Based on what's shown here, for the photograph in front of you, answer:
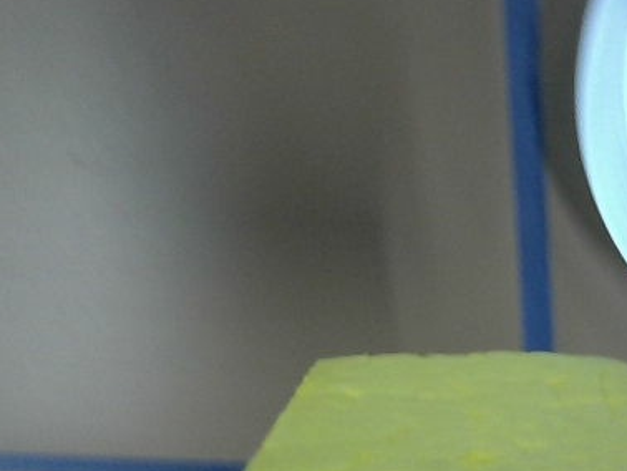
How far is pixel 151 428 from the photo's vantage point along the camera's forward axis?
31.7cm

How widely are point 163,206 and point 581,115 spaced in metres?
0.15

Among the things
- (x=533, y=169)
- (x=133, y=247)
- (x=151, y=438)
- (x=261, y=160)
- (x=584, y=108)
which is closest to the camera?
(x=584, y=108)

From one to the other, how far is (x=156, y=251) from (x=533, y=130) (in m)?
0.14

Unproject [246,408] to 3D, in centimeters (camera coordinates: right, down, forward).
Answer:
(-2.5, 6.6, 29.7)

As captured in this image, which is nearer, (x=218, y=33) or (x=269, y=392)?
(x=218, y=33)

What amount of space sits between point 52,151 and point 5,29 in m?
0.04

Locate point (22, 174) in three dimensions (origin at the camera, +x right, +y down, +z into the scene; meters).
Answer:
(-0.106, -0.022, 0.297)

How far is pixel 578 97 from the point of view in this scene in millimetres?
212

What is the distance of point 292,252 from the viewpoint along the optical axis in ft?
0.88

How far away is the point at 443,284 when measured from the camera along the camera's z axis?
0.25m

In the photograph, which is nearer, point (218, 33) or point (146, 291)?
point (218, 33)

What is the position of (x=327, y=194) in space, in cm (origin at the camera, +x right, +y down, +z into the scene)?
(0.5, -1.4, 25.7)

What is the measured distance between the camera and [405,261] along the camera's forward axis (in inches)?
10.04

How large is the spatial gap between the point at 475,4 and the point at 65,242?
17.5 cm

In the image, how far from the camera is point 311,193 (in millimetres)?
259

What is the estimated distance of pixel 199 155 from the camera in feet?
0.88

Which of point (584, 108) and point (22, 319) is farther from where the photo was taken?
point (22, 319)

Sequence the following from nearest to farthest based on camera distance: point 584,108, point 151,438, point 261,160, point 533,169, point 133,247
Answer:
point 584,108
point 533,169
point 261,160
point 133,247
point 151,438

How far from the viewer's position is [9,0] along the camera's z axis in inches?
10.79

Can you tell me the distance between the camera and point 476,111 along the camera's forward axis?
23.0cm

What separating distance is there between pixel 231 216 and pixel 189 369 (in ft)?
0.22

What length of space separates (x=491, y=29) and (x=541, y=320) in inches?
3.73
